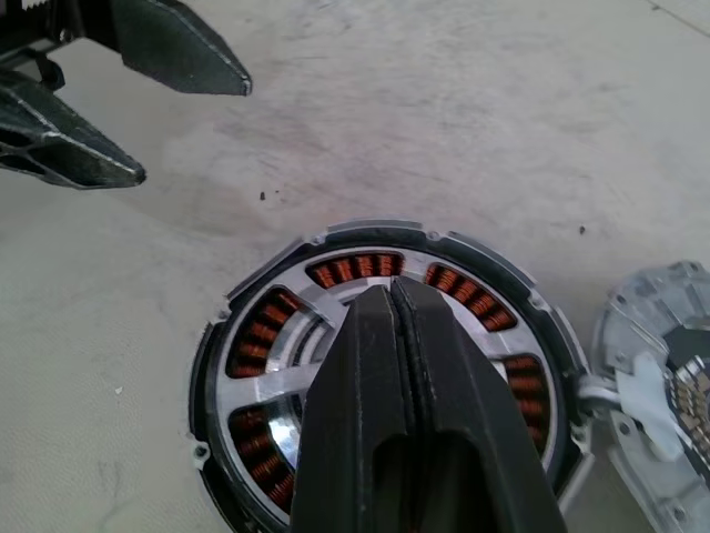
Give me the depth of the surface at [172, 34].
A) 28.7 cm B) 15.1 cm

B

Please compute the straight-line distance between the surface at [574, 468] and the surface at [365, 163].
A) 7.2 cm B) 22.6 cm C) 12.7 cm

C

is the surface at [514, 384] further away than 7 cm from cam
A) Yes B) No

A

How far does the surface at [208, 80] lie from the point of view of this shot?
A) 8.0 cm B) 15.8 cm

B

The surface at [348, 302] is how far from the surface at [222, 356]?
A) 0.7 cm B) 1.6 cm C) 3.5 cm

C

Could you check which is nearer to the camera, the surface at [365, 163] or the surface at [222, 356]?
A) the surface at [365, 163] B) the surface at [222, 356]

B

